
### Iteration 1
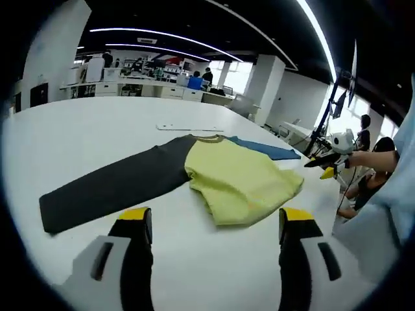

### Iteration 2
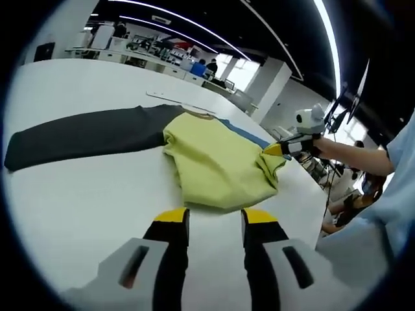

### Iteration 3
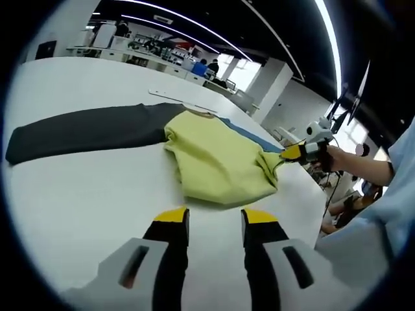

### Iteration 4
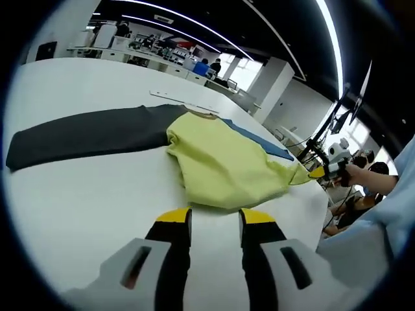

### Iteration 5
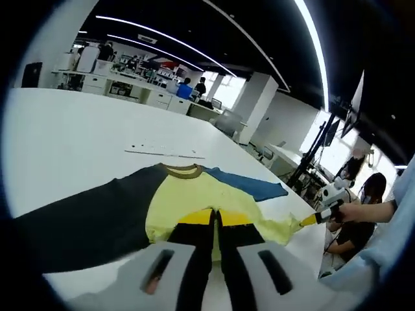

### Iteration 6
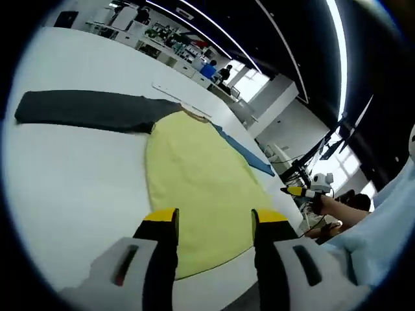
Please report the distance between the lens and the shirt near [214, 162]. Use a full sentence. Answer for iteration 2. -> The estimated depth of the shirt near [214, 162] from the camera is 205 millimetres.
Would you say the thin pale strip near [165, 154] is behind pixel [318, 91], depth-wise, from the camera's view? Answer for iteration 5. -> Nope.
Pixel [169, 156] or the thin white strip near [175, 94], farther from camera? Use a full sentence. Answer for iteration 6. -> Between pixel [169, 156] and the thin white strip near [175, 94], the object deeper in the scene is the thin white strip near [175, 94].
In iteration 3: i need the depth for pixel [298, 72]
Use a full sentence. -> The camera is separated from pixel [298, 72] by 3451 millimetres.
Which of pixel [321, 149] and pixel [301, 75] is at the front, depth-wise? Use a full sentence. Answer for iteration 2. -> When pixel [321, 149] and pixel [301, 75] are compared by distance to the camera, the closer is pixel [321, 149].
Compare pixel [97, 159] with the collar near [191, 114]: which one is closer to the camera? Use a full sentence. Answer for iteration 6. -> Between pixel [97, 159] and the collar near [191, 114], the lens is nearest to pixel [97, 159].
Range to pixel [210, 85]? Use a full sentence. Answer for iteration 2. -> The depth at pixel [210, 85] is 2591 millimetres.
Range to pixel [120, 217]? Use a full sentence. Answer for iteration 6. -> Pixel [120, 217] has a depth from the camera of 108 millimetres.
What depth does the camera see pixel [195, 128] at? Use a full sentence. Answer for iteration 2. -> The depth of pixel [195, 128] is 313 millimetres.
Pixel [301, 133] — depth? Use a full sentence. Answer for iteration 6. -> Measured from the camera, pixel [301, 133] is 4179 millimetres away.
